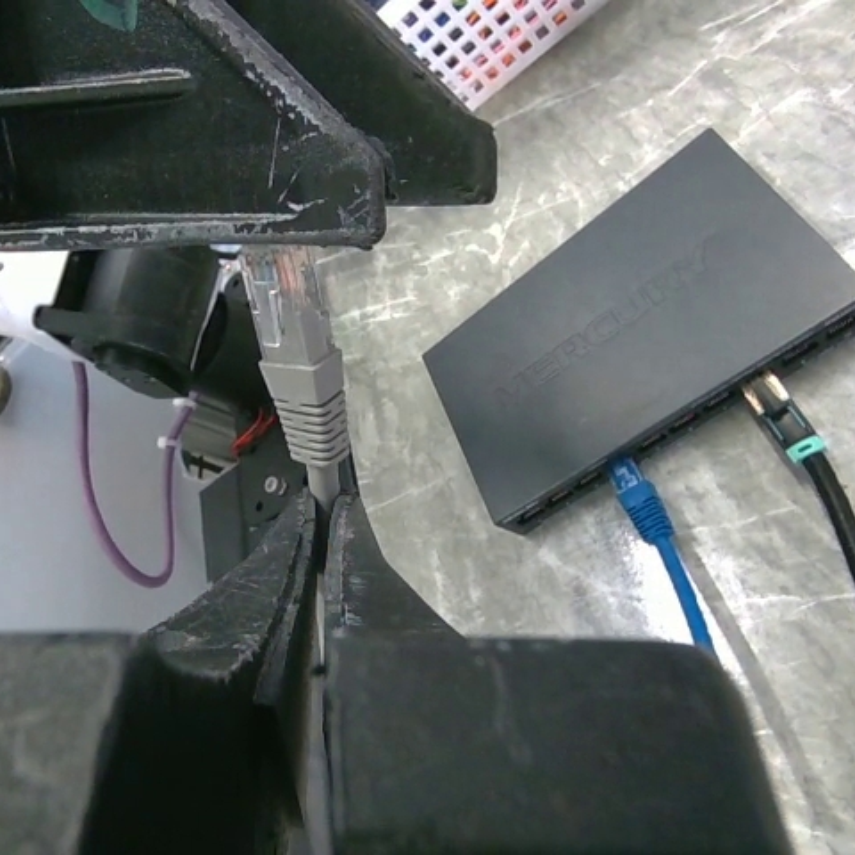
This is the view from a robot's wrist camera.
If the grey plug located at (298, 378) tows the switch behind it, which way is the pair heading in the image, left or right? Left.
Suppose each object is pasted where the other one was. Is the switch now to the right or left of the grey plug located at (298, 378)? Left.
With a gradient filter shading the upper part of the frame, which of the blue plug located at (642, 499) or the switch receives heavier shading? The switch.
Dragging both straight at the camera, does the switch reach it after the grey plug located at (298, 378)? Yes.
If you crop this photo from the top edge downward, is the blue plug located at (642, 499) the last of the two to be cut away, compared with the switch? Yes.
